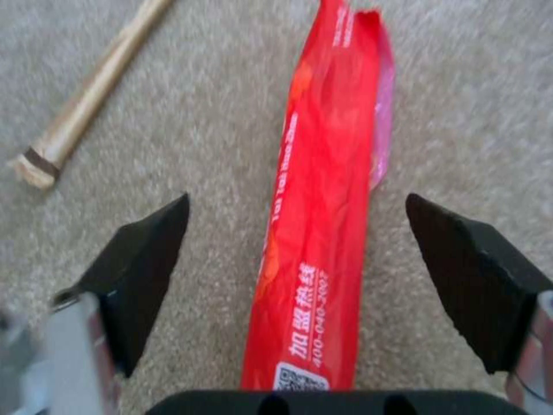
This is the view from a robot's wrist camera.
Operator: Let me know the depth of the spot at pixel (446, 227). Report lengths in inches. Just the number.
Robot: 3.9
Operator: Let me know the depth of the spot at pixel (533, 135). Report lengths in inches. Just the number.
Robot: 6.6
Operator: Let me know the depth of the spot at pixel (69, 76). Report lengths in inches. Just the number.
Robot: 9.6
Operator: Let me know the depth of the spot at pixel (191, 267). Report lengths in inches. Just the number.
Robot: 6.5
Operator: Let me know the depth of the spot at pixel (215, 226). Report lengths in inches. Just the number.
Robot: 6.8
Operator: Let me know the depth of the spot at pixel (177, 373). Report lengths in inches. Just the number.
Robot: 5.7
